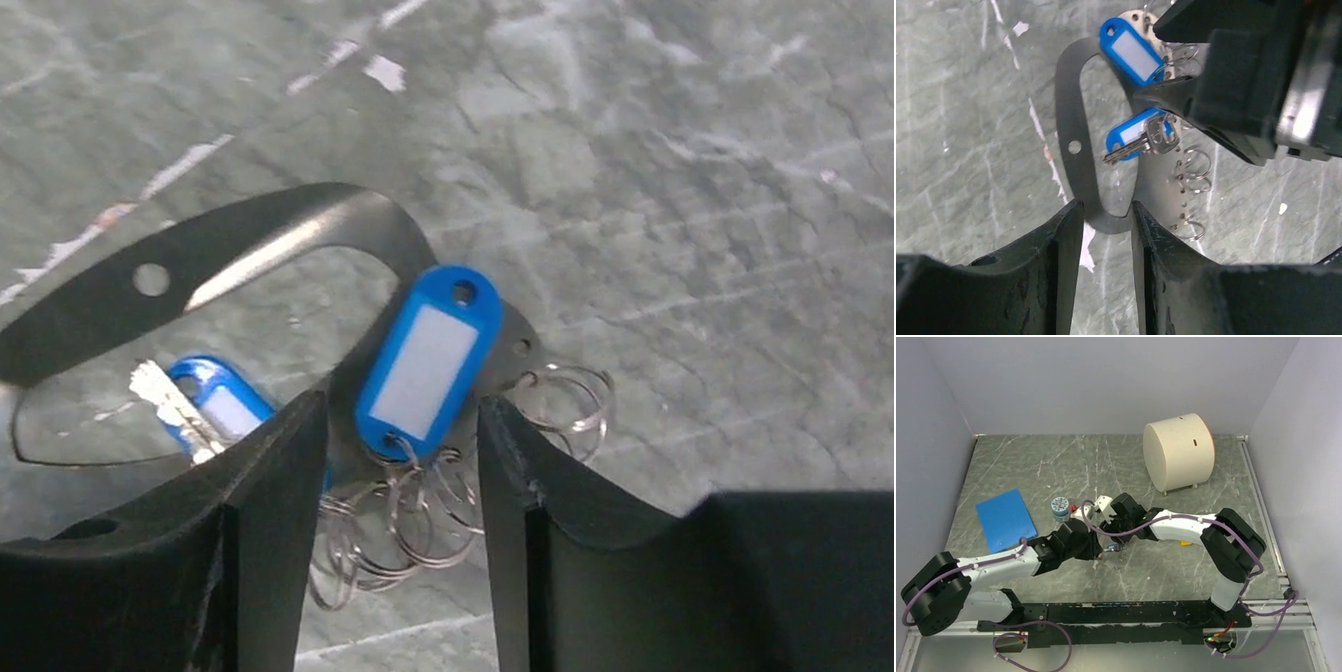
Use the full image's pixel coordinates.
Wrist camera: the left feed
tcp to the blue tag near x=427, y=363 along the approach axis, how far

11 mm

